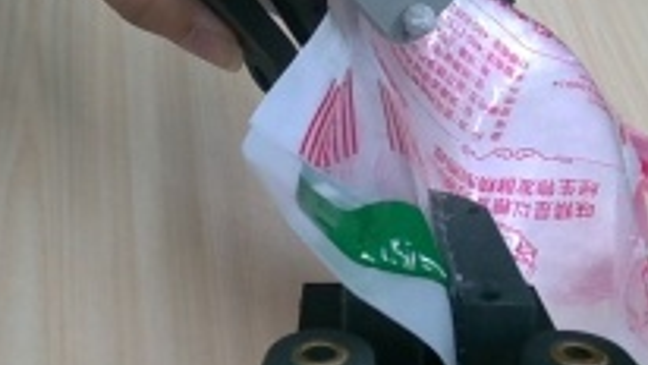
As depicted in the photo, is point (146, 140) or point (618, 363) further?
point (146, 140)

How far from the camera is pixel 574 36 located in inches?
17.69

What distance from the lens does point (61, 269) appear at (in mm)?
256

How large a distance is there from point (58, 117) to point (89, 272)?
6.8 centimetres

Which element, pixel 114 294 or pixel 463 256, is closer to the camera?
pixel 463 256

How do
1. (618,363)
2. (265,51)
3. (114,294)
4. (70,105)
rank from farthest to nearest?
(70,105) → (114,294) → (265,51) → (618,363)

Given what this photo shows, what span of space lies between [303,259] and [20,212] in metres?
0.113

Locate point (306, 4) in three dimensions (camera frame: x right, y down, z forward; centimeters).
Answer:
(-0.4, -4.2, 16.2)

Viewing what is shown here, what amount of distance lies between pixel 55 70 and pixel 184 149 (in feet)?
0.206

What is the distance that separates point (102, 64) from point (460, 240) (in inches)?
9.82

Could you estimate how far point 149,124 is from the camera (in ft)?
0.982

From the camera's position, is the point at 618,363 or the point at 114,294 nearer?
the point at 618,363

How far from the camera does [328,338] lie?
74mm

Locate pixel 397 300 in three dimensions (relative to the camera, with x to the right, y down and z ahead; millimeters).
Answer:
(9, 14, 81)

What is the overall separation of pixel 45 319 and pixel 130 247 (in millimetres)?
41

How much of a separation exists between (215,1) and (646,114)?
363 mm

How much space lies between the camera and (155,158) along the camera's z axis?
292mm

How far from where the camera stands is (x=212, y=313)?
0.884ft

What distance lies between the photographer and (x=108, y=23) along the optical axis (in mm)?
316

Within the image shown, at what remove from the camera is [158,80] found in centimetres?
31.2

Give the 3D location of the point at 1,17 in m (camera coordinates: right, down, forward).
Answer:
(-0.137, -0.070, 0.298)

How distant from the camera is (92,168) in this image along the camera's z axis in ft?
0.917

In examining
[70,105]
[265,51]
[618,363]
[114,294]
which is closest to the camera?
[618,363]
